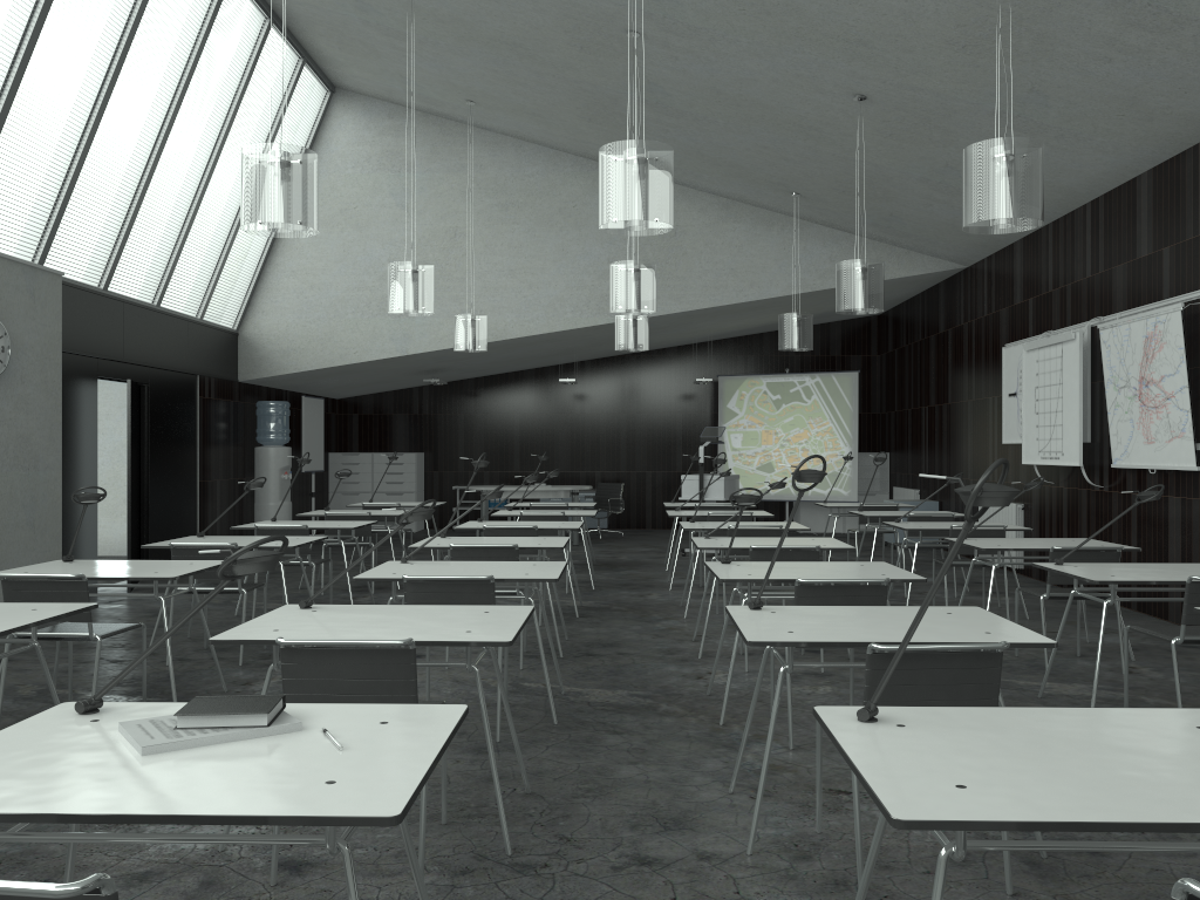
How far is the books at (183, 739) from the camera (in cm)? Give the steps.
Edge pixels: (126, 740), (295, 716)
Physical span ≈ 33.8 cm
Span in the image = √((295 - 126)² + (740 - 716)²) = 171 px
Focal length ≈ 1040 px
Depth = focal length × physical span / span in the image = 1040 × 33.8 / 171 = 205.6 cm
